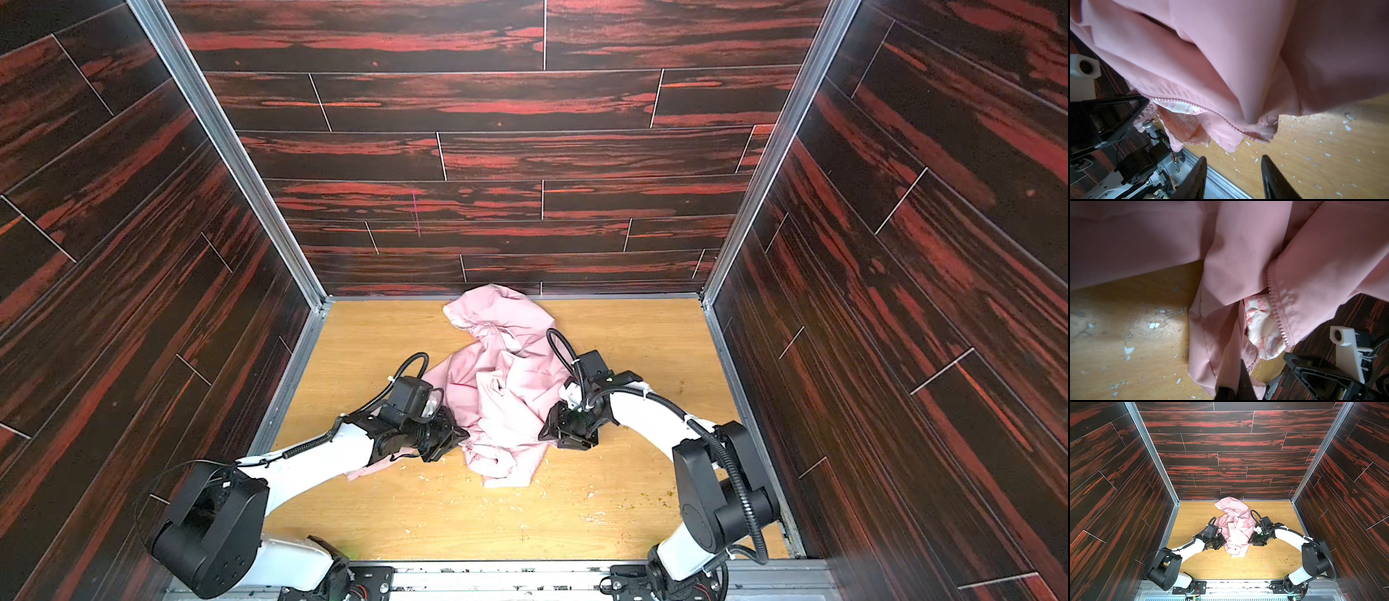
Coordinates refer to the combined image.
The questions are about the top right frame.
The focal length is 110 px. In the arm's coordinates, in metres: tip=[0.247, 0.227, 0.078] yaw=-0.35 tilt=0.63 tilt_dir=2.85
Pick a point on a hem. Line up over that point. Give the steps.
Hem: at (1225, 143)
Spot straight below the gripper: (1263, 116)
Offset right in the picture ≈ -0.042 m
Offset up in the picture ≈ -0.048 m
Picture right, in the arm's axes = (cos(yaw), sin(yaw)) = (cos(-0.35), sin(-0.35)) = (0.939, -0.343)
Picture up, in the arm's axes = (-sin(yaw), cos(yaw)) = (0.343, 0.939)
Move = offset right × picture right + offset up × picture up = -0.042 × (0.939, -0.343) + (-0.048) × (0.343, 0.939) = (-0.056, -0.031) m
Target = tip + move = (0.247, 0.227) + (-0.056, -0.031) = (0.191, 0.196) m
Distance to move = √((-0.056)² + (-0.031)²) = 0.064 m
Lined up already (within 0.02 m)? 0.064 ≥ 0.02, so no
